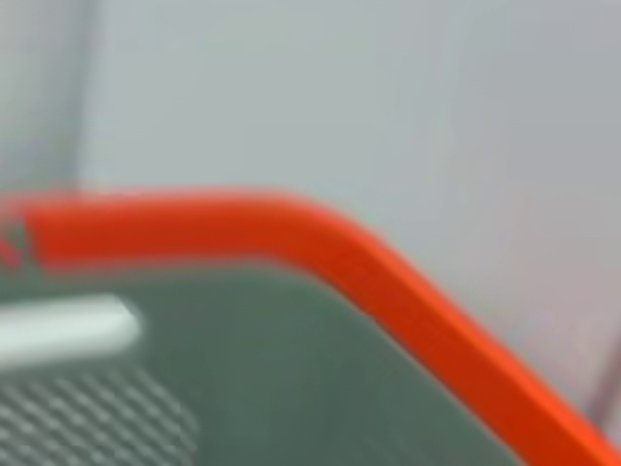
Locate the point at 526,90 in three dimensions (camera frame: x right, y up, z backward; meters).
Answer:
(0.080, 0.052, -0.467)

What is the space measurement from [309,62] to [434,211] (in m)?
0.10

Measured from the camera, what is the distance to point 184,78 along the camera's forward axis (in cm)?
63.5

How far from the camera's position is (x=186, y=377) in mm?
477

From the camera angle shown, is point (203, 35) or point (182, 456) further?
point (203, 35)

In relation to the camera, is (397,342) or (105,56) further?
(105,56)

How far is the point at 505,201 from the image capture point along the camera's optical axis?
48.6 centimetres

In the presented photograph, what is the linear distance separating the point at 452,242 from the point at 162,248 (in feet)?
0.44

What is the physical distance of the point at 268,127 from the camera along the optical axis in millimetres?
590

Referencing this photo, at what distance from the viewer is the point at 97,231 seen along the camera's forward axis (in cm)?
41.8

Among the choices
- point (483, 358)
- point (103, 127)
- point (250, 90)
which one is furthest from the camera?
point (103, 127)

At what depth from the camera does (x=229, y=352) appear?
1.560 ft

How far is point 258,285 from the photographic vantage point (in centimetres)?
46.0

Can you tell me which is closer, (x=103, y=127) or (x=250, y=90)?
(x=250, y=90)

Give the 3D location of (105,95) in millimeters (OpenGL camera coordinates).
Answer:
(-115, 77, -692)

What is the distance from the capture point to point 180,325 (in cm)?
46.2

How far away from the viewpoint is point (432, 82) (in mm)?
503

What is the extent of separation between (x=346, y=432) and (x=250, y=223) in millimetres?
86

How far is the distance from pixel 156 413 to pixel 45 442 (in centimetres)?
4.6

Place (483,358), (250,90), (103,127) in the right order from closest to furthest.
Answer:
1. (483,358)
2. (250,90)
3. (103,127)

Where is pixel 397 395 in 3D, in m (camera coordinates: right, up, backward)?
(0.031, -0.057, -0.434)

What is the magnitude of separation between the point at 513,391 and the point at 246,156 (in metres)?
0.25

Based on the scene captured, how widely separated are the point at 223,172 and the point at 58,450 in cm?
20.4
